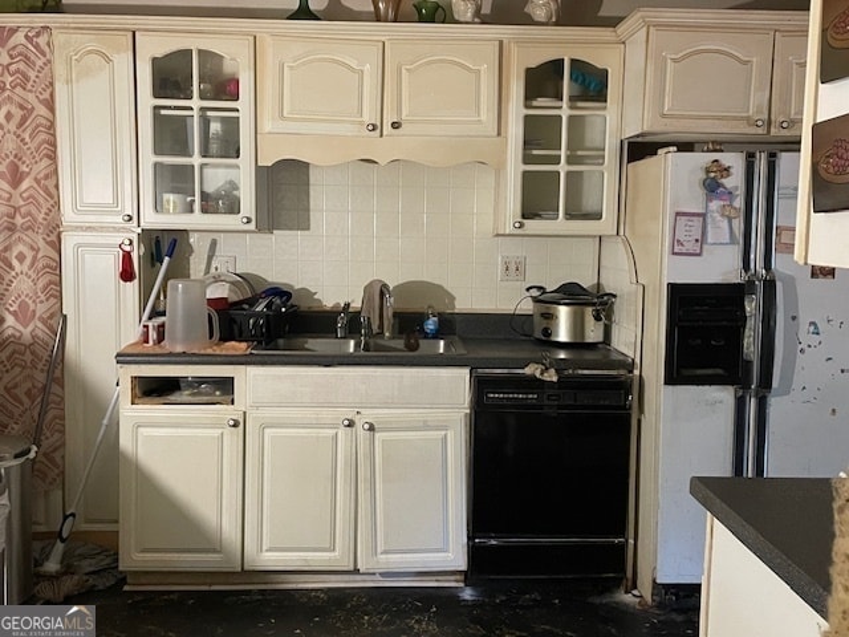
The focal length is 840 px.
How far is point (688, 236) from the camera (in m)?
2.777
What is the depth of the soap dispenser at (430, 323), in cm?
348.6
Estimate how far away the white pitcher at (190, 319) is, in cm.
302.7
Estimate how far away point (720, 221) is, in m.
2.771
